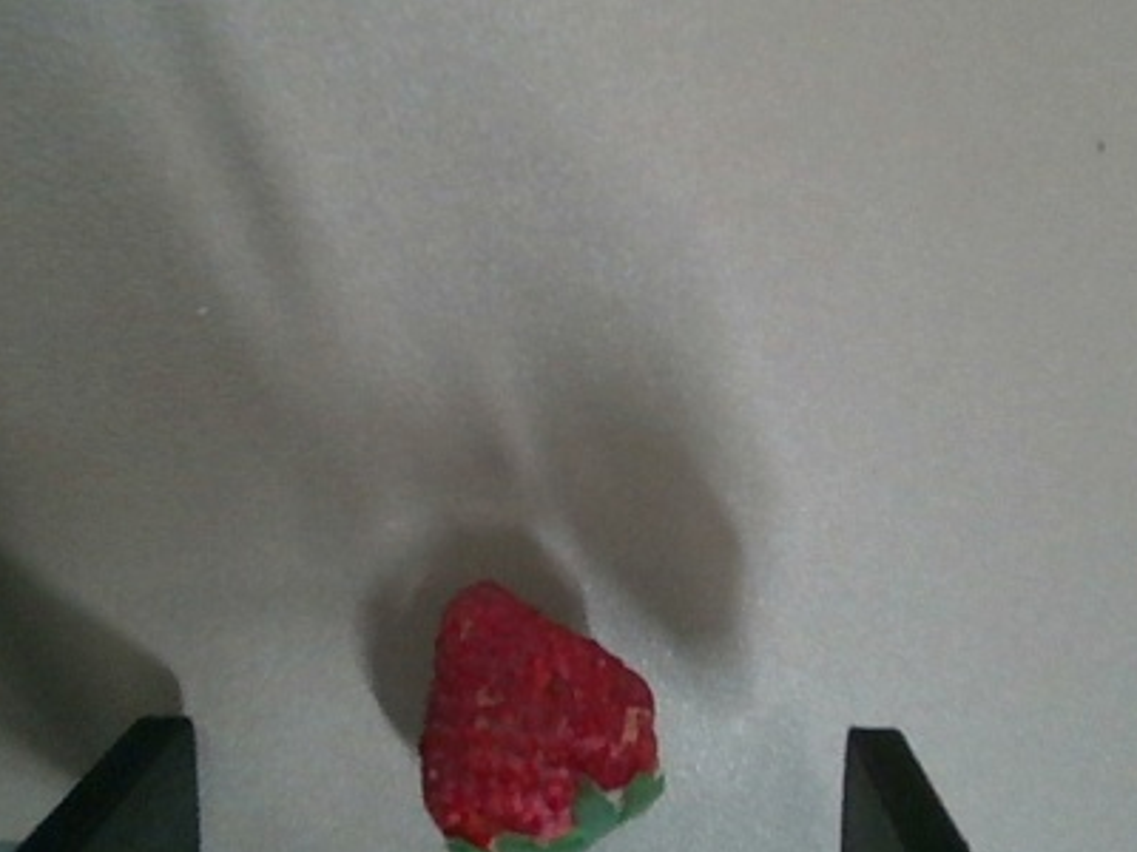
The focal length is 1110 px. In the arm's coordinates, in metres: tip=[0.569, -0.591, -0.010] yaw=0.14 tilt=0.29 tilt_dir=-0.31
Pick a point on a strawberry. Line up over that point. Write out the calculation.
Strawberry: at (538, 731)
Spot straight below the gripper: (522, 788)
Gap right in the picture ~ -0.002 m
Gap up in the picture ~ 0.026 m
Picture right, in the arm's axes = (cos(yaw), sin(yaw)) = (cos(0.14), sin(0.14)) = (0.990, 0.140)
Picture up, in the arm's axes = (-sin(yaw), cos(yaw)) = (-0.140, 0.990)
Move = gap right * picture right + gap up * picture up = -0.002 * (0.990, 0.140) + 0.026 * (-0.140, 0.990) = (-0.006, 0.025) m
New position = tip + move = (0.569, -0.591) + (-0.006, 0.025) = (0.563, -0.566) m
Length of the move = sqrt((-0.006)**2 + 0.025**2) = 0.026 m
Lined up before the move (within 0.02 m)? 0.026 >= 0.02, so no
